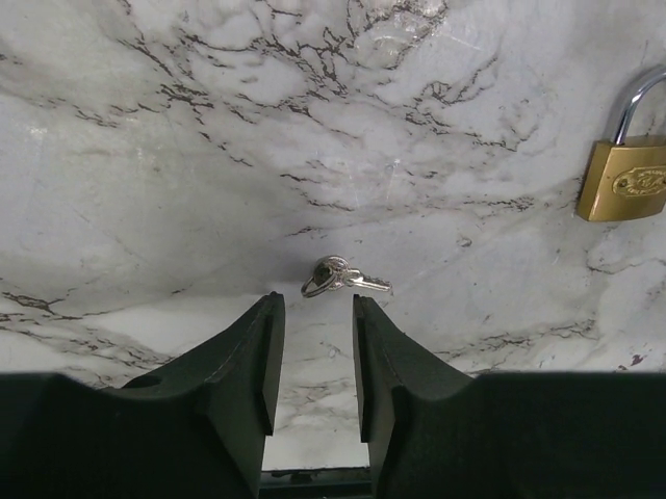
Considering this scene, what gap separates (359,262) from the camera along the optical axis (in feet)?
0.535

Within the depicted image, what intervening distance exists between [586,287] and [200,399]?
19.7 centimetres

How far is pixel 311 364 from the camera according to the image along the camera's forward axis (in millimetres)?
186

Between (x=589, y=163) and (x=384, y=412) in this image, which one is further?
(x=589, y=163)

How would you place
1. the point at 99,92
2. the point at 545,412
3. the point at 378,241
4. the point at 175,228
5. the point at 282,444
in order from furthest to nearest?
1. the point at 282,444
2. the point at 378,241
3. the point at 175,228
4. the point at 99,92
5. the point at 545,412

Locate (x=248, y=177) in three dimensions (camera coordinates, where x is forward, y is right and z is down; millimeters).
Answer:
(136, -30, -26)

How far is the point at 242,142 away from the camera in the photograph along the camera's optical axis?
0.427ft

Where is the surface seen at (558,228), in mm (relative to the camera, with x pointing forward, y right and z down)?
(176, 96, -11)

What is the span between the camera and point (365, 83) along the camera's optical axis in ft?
0.424

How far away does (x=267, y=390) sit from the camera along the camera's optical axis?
12.7cm

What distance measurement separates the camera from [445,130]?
143mm

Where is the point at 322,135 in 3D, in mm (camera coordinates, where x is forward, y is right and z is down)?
(135, -5, -39)

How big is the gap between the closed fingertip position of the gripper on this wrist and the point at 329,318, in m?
0.027

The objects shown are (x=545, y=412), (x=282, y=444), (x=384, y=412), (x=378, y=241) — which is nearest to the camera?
(x=545, y=412)

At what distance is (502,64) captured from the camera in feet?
0.444

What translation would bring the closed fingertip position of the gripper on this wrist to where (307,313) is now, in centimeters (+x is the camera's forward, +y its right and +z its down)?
(2.1, -0.5, 0.6)

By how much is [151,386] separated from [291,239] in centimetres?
8.9

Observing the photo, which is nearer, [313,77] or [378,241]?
[313,77]

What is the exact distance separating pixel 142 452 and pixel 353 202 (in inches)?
4.38

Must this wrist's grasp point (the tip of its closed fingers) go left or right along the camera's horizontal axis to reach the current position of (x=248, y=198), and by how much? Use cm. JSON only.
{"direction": "left", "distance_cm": 2.4}

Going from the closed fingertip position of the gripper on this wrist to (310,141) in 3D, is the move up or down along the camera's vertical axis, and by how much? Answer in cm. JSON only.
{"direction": "up", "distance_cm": 5.6}

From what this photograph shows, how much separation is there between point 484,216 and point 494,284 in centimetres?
3.7

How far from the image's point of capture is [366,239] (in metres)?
0.158

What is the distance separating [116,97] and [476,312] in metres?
0.166

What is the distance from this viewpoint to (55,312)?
146 mm

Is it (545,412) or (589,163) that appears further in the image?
(589,163)

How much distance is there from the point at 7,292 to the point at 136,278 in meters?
0.042
